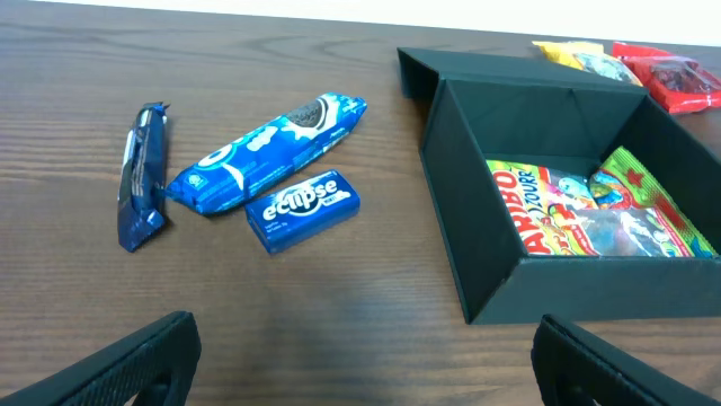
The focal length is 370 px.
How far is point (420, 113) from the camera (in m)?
0.409
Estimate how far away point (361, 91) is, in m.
0.423
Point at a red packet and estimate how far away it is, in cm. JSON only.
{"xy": [682, 85], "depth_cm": 48.3}
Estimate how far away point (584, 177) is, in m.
0.349
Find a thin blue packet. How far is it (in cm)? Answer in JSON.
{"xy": [268, 153], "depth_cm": 27.9}
